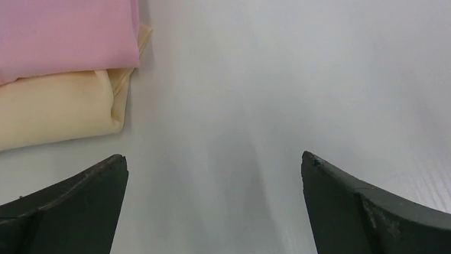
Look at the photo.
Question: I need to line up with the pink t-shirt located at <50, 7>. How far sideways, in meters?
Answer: left 0.123

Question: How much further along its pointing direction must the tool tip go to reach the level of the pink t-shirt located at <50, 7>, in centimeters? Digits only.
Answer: 12.8

